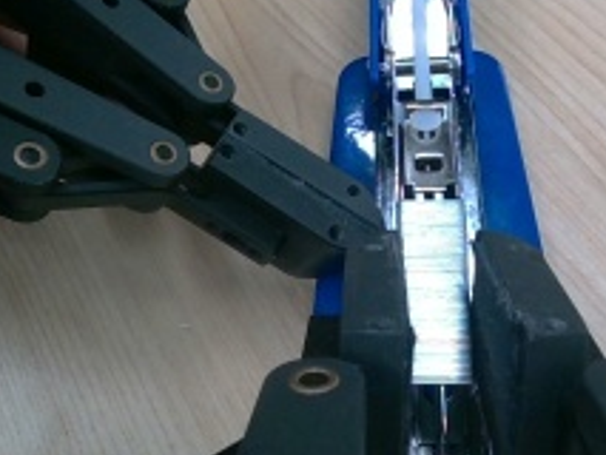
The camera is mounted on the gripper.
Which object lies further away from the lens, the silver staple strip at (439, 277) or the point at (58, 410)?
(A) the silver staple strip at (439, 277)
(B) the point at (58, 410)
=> B
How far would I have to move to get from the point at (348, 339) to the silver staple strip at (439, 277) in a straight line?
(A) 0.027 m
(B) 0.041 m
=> A
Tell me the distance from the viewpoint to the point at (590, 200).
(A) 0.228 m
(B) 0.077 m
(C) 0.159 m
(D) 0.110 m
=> C
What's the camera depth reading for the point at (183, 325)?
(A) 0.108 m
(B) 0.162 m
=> B
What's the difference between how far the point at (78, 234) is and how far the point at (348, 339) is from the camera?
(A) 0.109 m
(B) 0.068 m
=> A
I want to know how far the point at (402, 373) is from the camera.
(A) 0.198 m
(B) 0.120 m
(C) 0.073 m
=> C
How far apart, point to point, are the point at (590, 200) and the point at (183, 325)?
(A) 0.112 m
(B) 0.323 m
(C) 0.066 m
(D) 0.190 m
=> A
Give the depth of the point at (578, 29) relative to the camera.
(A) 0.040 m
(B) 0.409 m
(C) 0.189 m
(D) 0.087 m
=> C
